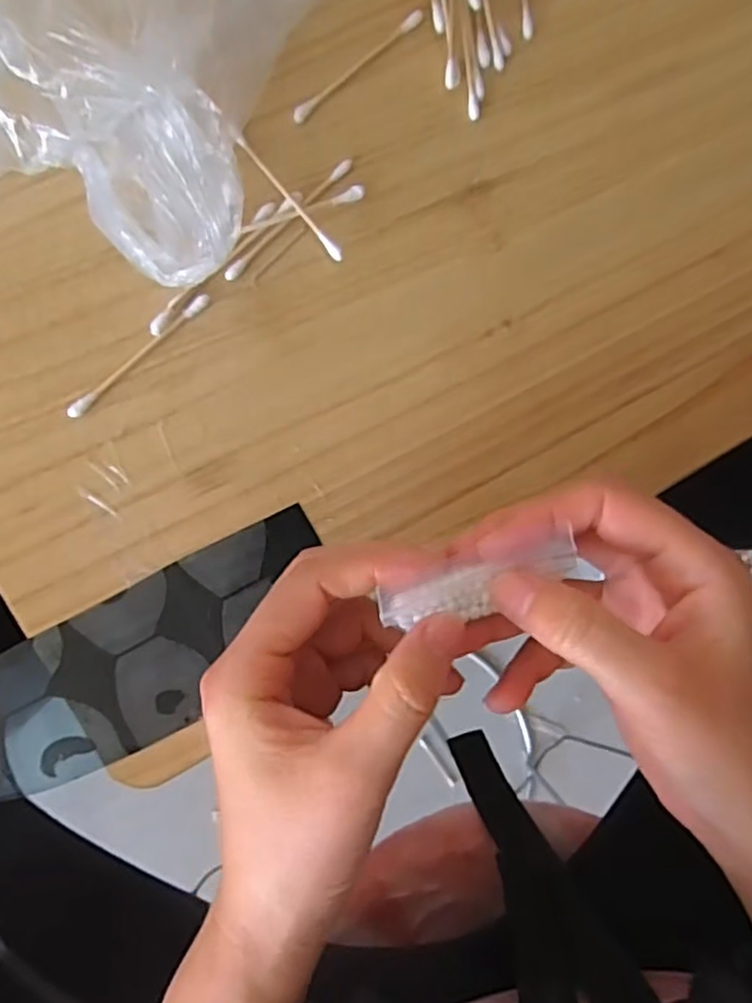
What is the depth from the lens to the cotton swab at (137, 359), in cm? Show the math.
Opposite edges: (66, 414), (204, 293)
Actual size across the view ≈ 7.5 cm
Apparent size = √((204 - 66)² + (414 - 293)²) = 184 px
Focal length ≈ 680 px
Depth = focal length × actual size / apparent size = 680 × 7.5 / 184 = 27.7 cm
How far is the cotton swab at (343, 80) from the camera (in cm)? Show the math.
Opposite edges: (293, 120), (423, 11)
Actual size across the view ≈ 7.2 cm
Apparent size = √((423 - 293)² + (120 - 11)²) = 170 px
Depth = focal length × actual size / apparent size = 680 × 7.2 / 170 = 28.8 cm
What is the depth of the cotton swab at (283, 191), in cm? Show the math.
Opposite edges: (239, 135), (342, 261)
Actual size across the view ≈ 6.7 cm
Apparent size = √((342 - 239)² + (261 - 135)²) = 163 px
Depth = focal length × actual size / apparent size = 680 × 6.7 / 163 = 28.0 cm
